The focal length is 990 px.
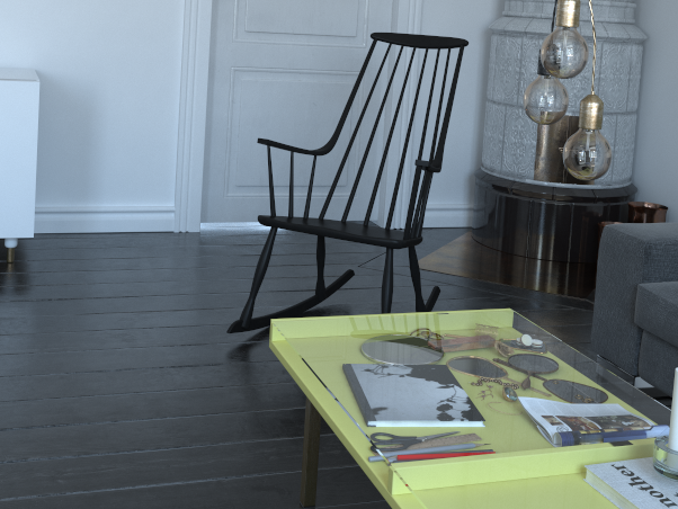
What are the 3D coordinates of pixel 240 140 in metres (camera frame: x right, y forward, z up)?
(-0.47, 4.69, 0.54)

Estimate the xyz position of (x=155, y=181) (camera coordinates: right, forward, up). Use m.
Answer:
(-0.84, 4.56, 0.33)

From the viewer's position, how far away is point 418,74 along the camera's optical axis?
4854 mm

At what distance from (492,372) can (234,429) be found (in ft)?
26.7

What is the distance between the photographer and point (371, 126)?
16.1ft

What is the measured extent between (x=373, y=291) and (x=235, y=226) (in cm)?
111

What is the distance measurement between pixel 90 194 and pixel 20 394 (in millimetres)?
1837

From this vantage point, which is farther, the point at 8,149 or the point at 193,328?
the point at 8,149

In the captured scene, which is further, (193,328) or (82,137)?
(82,137)

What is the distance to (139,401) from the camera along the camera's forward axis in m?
2.78

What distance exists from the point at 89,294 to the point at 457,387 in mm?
7180

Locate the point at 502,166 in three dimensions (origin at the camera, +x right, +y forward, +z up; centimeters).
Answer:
(76, 464, 41)

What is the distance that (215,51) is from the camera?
14.9 feet

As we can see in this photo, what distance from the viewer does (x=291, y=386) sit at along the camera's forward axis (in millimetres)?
2955

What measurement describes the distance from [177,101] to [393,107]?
3.49ft

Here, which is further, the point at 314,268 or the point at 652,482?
the point at 652,482

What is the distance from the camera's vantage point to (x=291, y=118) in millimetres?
4751

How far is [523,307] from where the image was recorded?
3861 mm

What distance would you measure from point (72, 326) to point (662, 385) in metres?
1.83

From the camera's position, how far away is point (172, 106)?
4491 millimetres

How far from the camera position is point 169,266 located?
4071 mm

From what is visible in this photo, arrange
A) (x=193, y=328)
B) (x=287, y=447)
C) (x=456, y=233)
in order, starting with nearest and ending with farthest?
(x=287, y=447) < (x=193, y=328) < (x=456, y=233)

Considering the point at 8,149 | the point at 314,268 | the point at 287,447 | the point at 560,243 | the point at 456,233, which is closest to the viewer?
the point at 287,447
